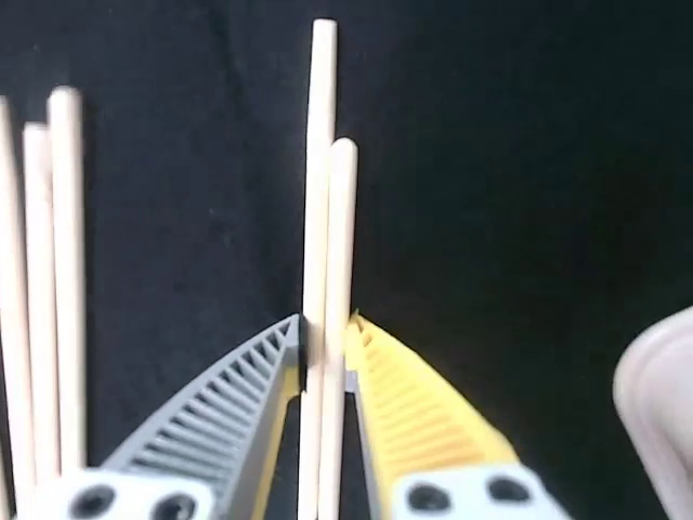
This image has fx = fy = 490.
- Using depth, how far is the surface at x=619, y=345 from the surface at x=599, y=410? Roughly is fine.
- 21 millimeters.
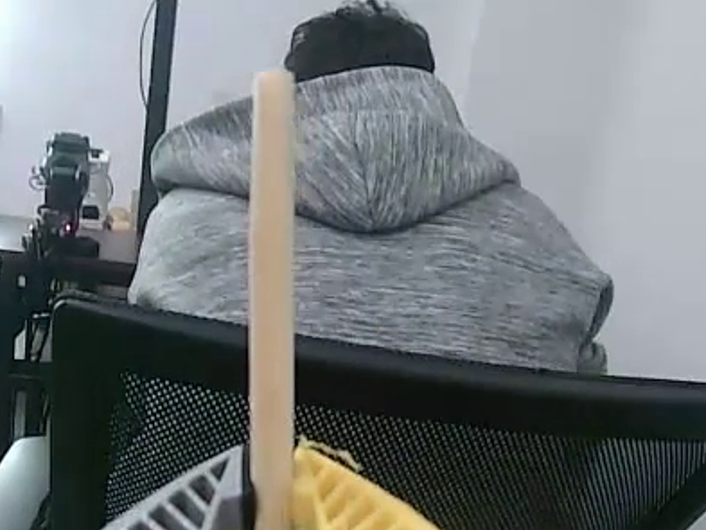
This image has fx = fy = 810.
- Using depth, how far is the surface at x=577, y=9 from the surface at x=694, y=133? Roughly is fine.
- 537 millimeters.
